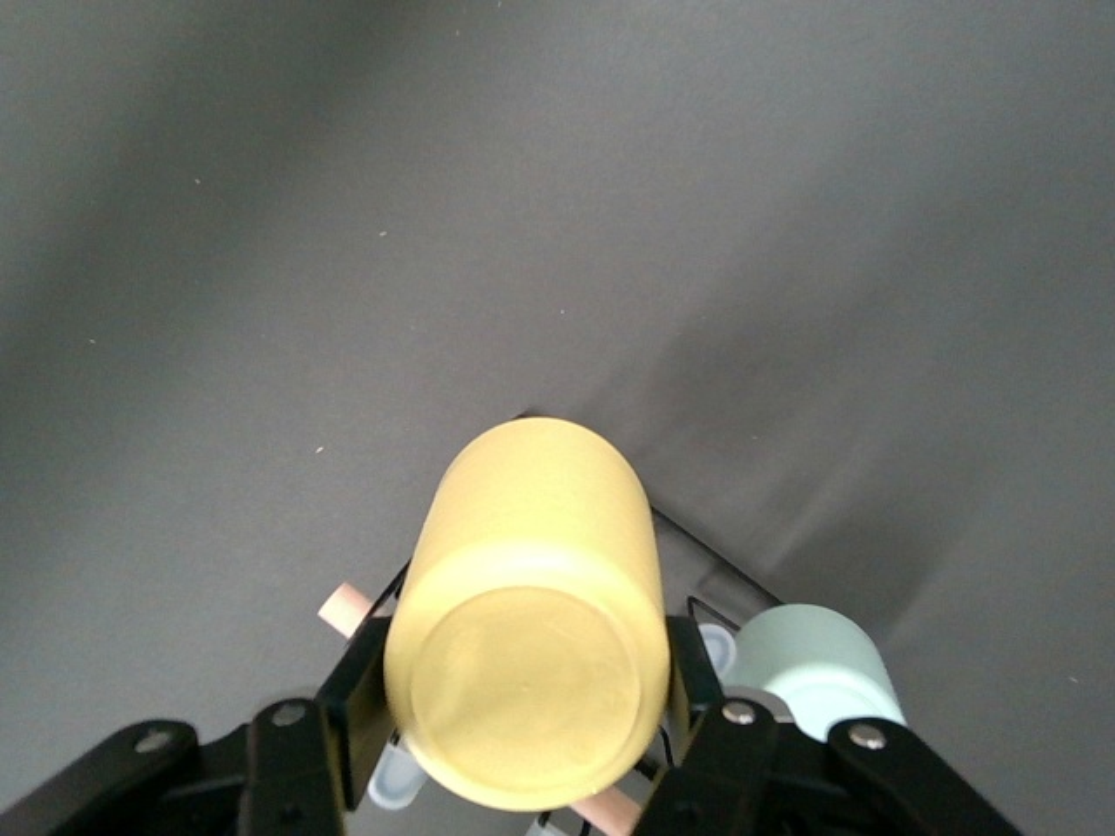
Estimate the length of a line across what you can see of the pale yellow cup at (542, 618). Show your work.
True size ≈ 5.4 cm
Edges: (408, 574), (670, 661)
Size in pixels = √((670 - 408)² + (661 - 574)²) = 276 px
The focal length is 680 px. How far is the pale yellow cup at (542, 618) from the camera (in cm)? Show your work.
Distance from the camera = focal length × true size / size in pixels = 680 × 5.4 / 276 = 13.3 cm
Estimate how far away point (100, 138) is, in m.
0.379
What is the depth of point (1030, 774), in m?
0.398
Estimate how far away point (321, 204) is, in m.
0.379
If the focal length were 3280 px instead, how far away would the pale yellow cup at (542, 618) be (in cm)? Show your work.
Distance from the camera = focal length × true size / size in pixels = 3280 × 5.4 / 276 = 64.2 cm
